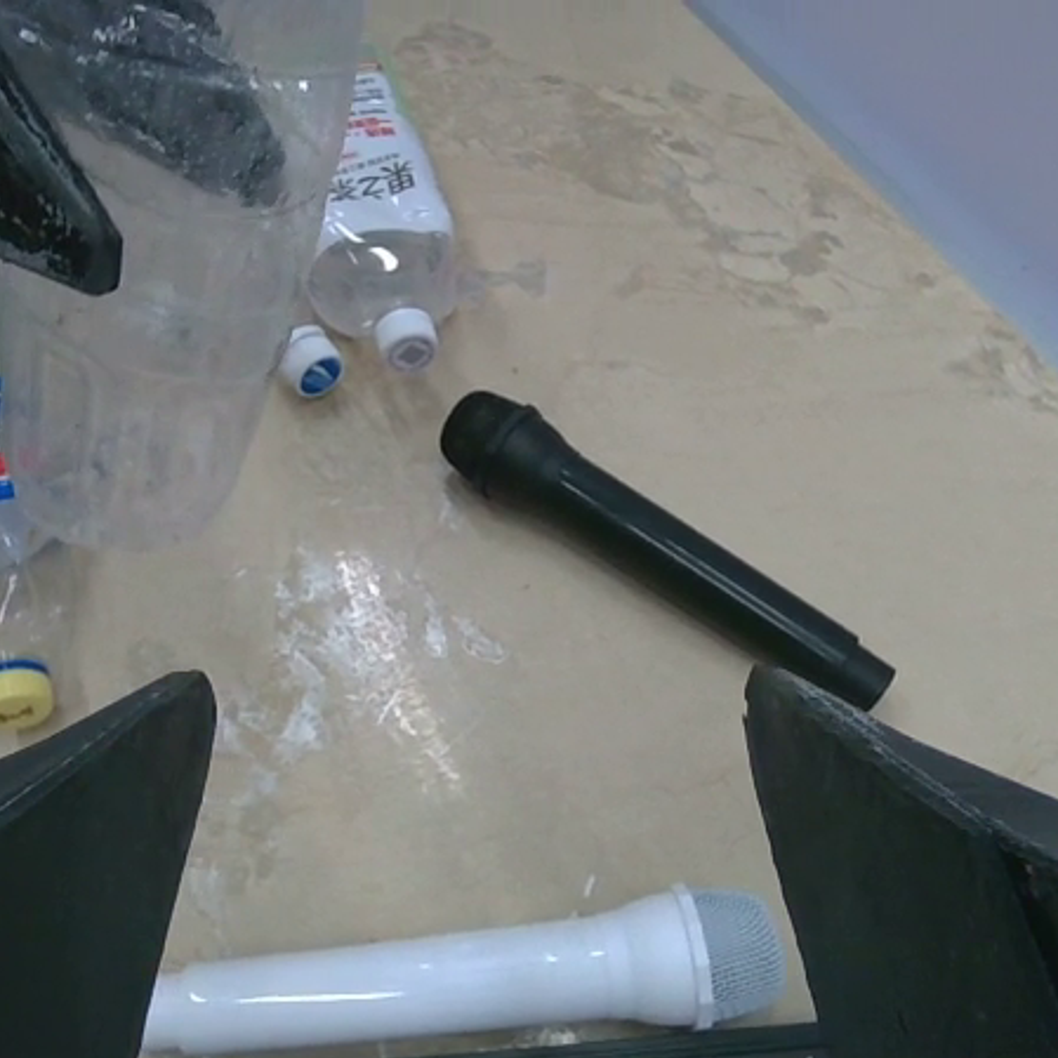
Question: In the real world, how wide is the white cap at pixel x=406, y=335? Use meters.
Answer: roughly 0.030 m

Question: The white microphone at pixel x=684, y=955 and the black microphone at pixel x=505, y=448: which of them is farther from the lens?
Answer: the black microphone

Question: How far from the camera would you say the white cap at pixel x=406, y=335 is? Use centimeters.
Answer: roughly 45.5 cm

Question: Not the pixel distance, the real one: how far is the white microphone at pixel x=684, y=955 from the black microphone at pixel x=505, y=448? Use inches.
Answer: roughly 9.0 in

